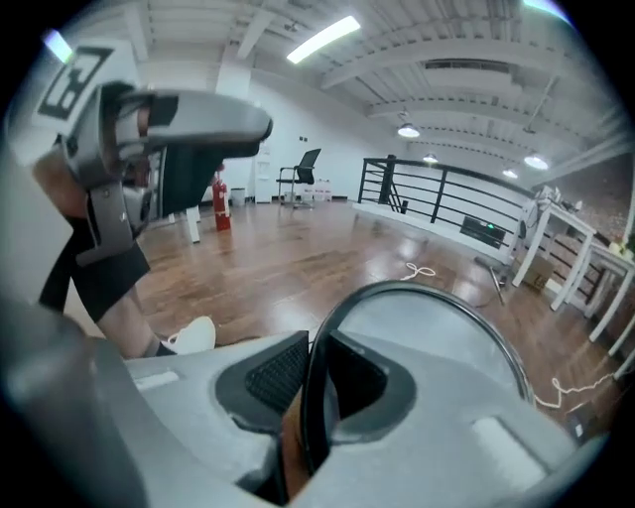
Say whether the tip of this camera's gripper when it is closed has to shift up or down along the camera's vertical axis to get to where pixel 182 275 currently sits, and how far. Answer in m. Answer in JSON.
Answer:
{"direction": "down", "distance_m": 0.055}

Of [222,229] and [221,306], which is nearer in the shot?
[221,306]

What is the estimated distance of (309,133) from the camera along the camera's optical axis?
2.65 metres

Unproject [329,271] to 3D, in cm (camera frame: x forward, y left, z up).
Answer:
(74.2, -4.9, -9.1)

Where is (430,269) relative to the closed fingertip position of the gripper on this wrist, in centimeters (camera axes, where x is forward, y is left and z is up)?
(72.2, -71.1, -5.0)

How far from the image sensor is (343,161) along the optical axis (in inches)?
137.42

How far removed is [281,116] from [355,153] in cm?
221.4

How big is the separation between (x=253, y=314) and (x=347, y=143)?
4257 millimetres

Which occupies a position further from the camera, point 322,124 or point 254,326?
point 322,124

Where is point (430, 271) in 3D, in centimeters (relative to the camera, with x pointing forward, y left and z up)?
(81.3, -69.2, -11.4)

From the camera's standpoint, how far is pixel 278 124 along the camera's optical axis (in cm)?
222.9

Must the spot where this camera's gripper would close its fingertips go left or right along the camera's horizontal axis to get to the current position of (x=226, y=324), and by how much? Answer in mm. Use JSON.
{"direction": "left", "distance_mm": 290}

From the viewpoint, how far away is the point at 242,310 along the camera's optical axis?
18.42 inches

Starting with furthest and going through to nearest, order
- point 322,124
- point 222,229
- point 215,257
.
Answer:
1. point 322,124
2. point 222,229
3. point 215,257

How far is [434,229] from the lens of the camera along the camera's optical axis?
1.84 metres

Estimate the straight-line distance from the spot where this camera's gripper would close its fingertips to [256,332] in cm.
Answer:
39.3

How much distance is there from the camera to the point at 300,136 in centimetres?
257.5

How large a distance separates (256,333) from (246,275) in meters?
0.32

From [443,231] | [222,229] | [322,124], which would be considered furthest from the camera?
[322,124]

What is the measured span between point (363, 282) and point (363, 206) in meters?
2.31

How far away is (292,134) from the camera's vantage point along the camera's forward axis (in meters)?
2.47

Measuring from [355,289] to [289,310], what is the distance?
296 mm

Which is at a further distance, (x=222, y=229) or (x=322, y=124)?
(x=322, y=124)

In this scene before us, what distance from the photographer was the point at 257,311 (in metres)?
0.47

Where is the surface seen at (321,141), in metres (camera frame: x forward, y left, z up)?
(2.899, -0.040, 2.522)

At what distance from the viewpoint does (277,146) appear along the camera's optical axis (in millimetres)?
2421

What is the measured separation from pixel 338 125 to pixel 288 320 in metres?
4.13
